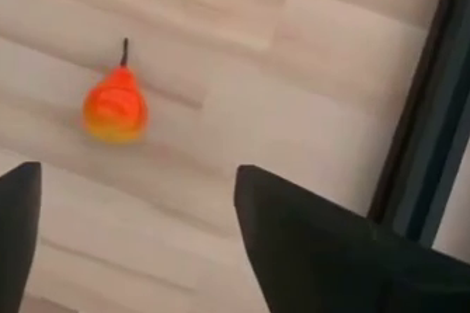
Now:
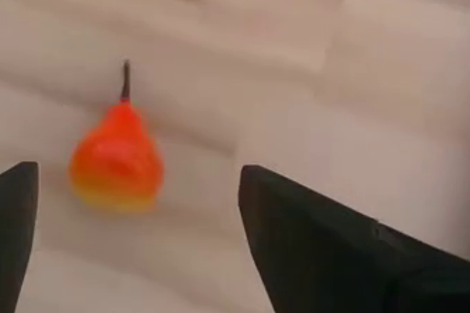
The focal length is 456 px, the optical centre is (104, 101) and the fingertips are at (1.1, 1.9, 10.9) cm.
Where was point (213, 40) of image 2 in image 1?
[191, 25]
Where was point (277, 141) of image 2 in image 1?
[233, 100]
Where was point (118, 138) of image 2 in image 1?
[117, 90]
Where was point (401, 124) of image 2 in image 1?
[322, 93]
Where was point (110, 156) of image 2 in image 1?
[111, 102]
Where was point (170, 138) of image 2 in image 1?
[155, 94]
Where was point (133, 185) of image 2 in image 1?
[127, 123]
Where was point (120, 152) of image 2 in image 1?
[118, 100]
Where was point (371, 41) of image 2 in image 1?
[304, 31]
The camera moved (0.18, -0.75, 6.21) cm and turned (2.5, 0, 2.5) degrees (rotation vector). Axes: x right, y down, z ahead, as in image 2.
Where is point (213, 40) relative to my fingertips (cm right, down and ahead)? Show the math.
In image 1: (191, 25)
Lens distortion: small
Corrected for the turn = (191, 25) rotated by (-2.5, 0, -2.5) degrees = (187, 42)
Disparity in x = 187 - 213 = -26 px
Pixels from centre = 187 - 104 = 83 px
Depth = (focal length × move right - pixels from centre × move ahead) / disparity = (456 × 0.18 - 83 × 6.21) / (-26) = (82.08 - 515.43) / (-26) = -433.35 / (-26) = 16.7 cm
Right of the camera = (x - centre x) × depth / focal length = (213 - 104) × 16.7 / 456 = 4.0 cm
Down from the camera = (y - centre y) × depth / focal length = (40 - 101) × 16.7 / 456 = -2.2 cm
Offset = (right, down, depth) - fingertips = (4.0, -2.2, 16.7) - (1.1, 1.9, 10.9) = (2.9, -4.1, 5.8) cm
Is that point where the fingertips would close? no
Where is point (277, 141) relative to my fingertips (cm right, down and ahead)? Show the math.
In image 1: (233, 100)
Lens distortion: small
Corrected for the turn = (233, 100) rotated by (-2.5, 0, -2.5) degrees = (233, 114)
Disparity in x = 233 - 277 = -44 px
Pixels from centre = 233 - 104 = 129 px
Depth = (focal length × move right - pixels from centre × move ahead) / disparity = (456 × 0.18 - 129 × 6.21) / (-44) = (82.08 - 801.09) / (-44) = -719.01 / (-44) = 16.3 cm
Right of the camera = (x - centre x) × depth / focal length = (277 - 104) × 16.3 / 456 = 6.2 cm
Down from the camera = (y - centre y) × depth / focal length = (141 - 101) × 16.3 / 456 = 1.4 cm
Offset = (right, down, depth) - fingertips = (6.2, 1.4, 16.3) - (1.1, 1.9, 10.9) = (5.1, -0.5, 5.4) cm
Is that point where the fingertips would close? no
